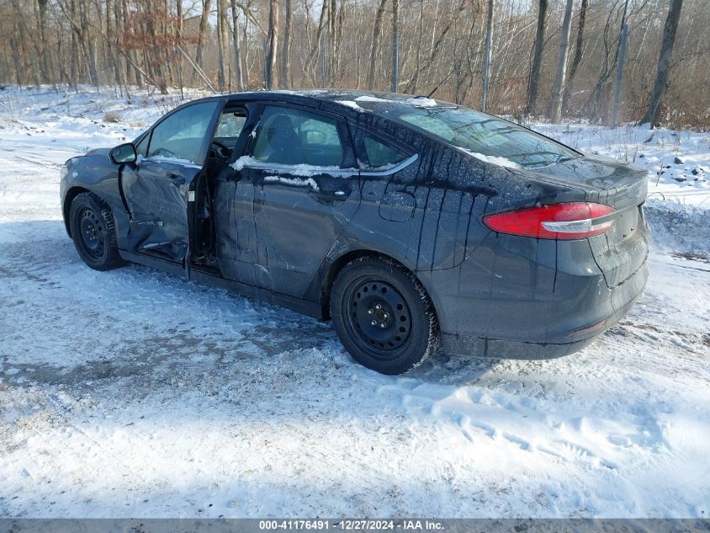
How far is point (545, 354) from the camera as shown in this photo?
2.92 meters

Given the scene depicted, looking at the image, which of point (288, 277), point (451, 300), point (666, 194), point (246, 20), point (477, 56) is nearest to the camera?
point (451, 300)

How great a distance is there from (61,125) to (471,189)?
19979 mm

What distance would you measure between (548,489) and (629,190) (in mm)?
1766

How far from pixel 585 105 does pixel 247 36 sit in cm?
2913

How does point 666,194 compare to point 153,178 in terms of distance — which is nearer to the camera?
point 153,178

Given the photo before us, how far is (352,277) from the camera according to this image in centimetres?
339

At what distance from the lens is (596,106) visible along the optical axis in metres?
13.7

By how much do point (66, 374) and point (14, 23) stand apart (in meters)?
46.8

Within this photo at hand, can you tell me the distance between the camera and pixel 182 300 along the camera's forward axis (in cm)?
459

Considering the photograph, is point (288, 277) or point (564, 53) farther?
point (564, 53)

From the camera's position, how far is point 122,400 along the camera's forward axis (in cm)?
311

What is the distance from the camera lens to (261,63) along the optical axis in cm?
4138

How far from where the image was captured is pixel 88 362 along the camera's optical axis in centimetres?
353

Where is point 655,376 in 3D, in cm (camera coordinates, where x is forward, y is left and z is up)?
(331, -188, -69)

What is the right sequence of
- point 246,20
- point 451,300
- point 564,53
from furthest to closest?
point 246,20 → point 564,53 → point 451,300

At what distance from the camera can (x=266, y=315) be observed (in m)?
4.29

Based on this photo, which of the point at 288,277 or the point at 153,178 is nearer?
the point at 288,277

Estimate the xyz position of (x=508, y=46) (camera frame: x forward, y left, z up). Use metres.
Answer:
(20.06, -5.80, 8.29)

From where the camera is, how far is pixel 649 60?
45.7ft

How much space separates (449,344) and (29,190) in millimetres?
7856

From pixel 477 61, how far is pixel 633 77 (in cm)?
615

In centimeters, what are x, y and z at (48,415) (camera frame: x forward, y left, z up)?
(296, 171, -83)
